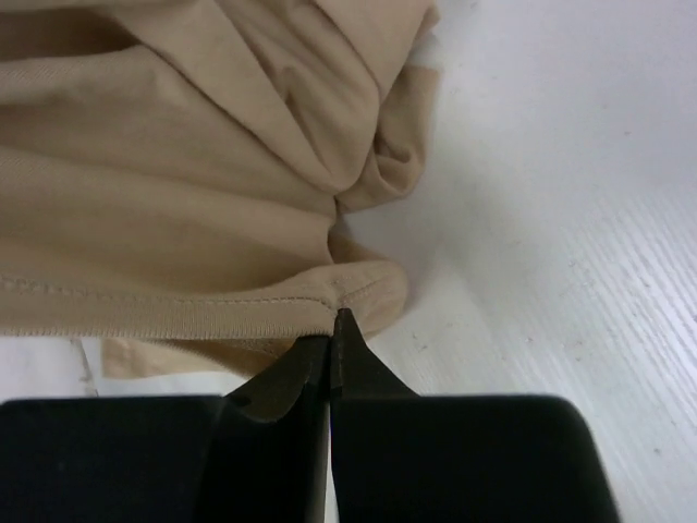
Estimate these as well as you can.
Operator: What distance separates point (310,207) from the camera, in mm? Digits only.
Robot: 202
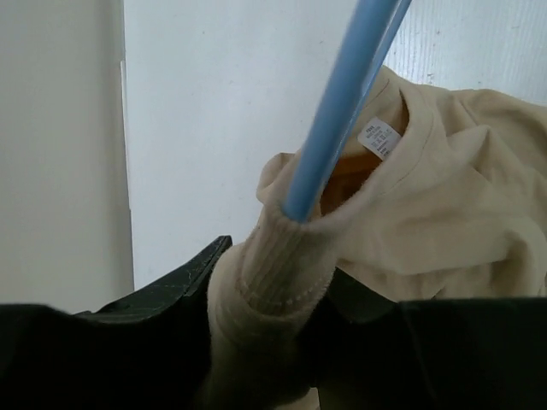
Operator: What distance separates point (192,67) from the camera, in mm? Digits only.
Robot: 440
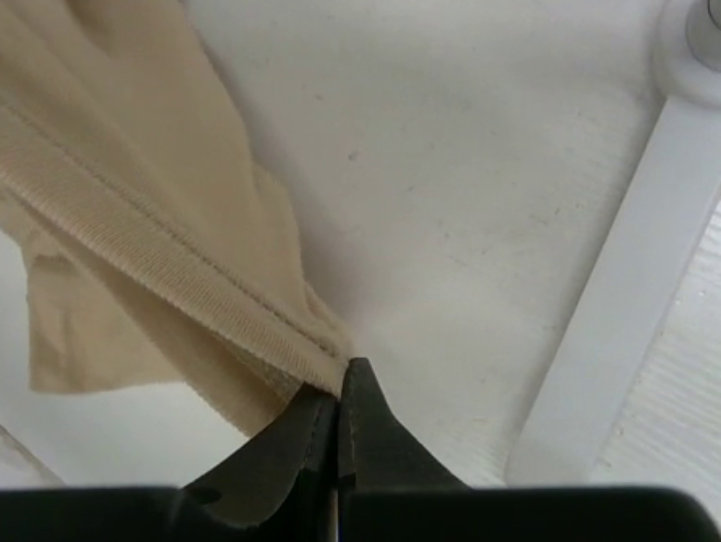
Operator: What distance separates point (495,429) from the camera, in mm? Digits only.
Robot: 270
